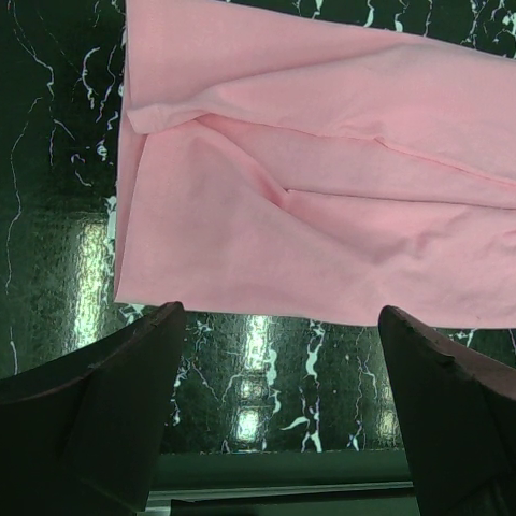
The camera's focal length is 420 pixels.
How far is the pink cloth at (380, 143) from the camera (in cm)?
33.3
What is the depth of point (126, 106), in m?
0.284
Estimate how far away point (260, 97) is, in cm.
29.8
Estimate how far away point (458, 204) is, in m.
0.353
